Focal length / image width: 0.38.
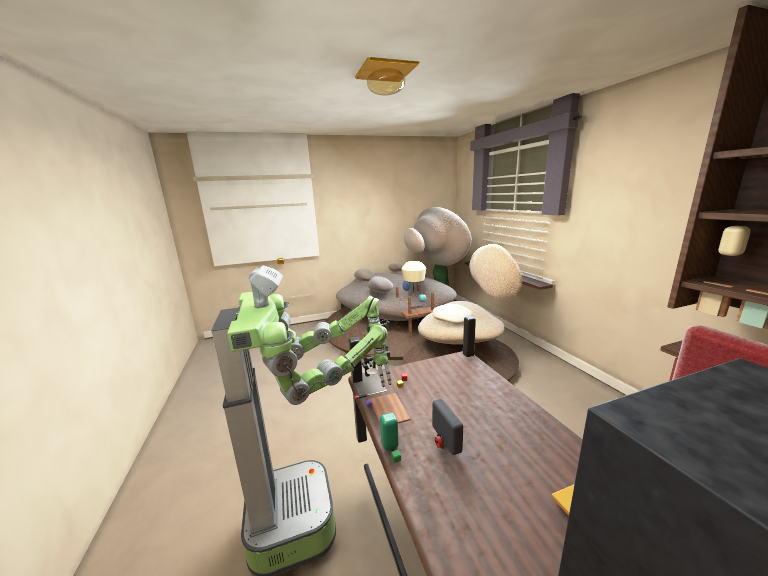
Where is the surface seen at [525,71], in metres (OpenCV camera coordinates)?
(0.987, -1.510, 2.163)

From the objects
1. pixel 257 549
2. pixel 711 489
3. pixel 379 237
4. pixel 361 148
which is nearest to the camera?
pixel 711 489

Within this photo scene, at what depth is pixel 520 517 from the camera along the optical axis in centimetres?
102.8

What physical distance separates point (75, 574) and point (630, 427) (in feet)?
8.603

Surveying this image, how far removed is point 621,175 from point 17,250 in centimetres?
400.9

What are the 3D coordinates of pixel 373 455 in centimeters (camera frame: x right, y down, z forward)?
(-7.7, 122.6, 227.0)

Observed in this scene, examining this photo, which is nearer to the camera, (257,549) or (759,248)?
(257,549)

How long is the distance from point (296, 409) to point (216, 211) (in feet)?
8.647

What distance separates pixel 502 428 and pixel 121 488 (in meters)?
2.515

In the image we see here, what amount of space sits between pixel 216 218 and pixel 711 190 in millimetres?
4466

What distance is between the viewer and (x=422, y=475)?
119.6 cm

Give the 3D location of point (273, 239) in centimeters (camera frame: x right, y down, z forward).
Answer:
(-147.8, -64.9, 414.8)

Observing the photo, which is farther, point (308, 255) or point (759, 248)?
point (308, 255)

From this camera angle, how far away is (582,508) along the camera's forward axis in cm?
63.4

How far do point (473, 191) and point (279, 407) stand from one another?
11.641 feet

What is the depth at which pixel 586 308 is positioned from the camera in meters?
3.039

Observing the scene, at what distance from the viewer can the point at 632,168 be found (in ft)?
8.165

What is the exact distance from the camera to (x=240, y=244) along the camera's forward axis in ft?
13.235

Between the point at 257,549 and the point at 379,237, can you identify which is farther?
the point at 379,237

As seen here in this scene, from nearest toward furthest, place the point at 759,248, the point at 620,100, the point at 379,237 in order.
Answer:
1. the point at 759,248
2. the point at 620,100
3. the point at 379,237

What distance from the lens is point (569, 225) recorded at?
10.152 ft

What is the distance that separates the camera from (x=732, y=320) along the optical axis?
2045 mm

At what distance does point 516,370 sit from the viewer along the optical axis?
3.080 m
